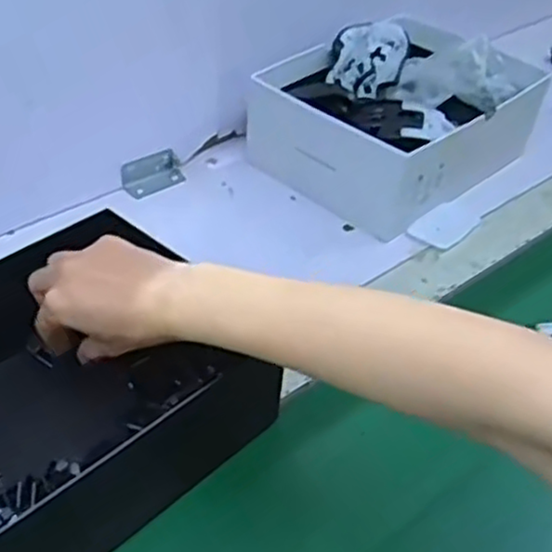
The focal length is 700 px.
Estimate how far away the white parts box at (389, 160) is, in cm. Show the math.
Opposite edges: (245, 119), (538, 117)
Physical span ≈ 28.9 cm
Apparent span = sqrt((538 - 245)^2 + (119 - 117)^2) = 293 px
Depth = focal length * physical span / apparent span = 700 * 28.9 / 293 = 69.0 cm
